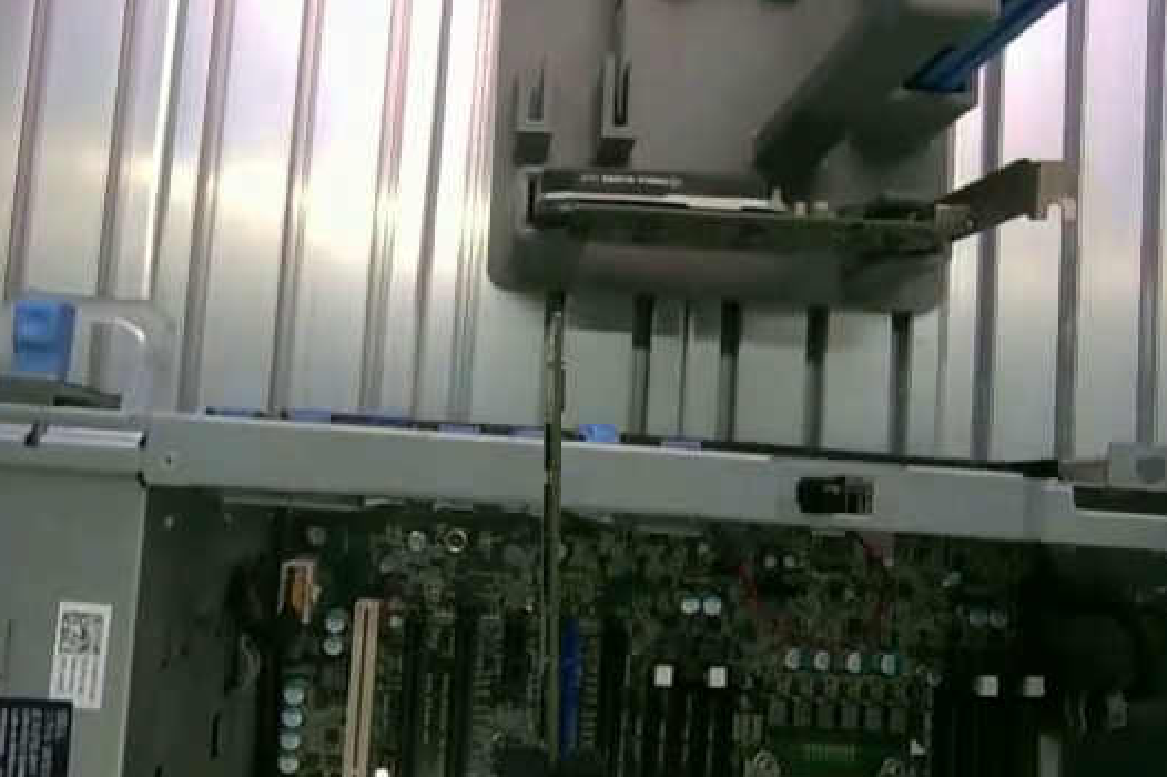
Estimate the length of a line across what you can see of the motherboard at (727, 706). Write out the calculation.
Real size ≈ 31.4 cm
Edges: (267, 675), (1010, 726)
Size in pixels = √((1010 − 267)² + (726 − 675)²) = 745 px
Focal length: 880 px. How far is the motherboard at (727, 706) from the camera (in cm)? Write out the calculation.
Distance = focal length × real size / size in pixels = 880 × 31.4 / 745 = 37.1 cm
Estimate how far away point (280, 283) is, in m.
0.385
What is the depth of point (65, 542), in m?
0.215
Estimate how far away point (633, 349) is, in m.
0.393
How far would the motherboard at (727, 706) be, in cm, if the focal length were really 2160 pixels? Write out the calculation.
Distance = focal length × real size / size in pixels = 2160 × 31.4 / 745 = 91.0 cm
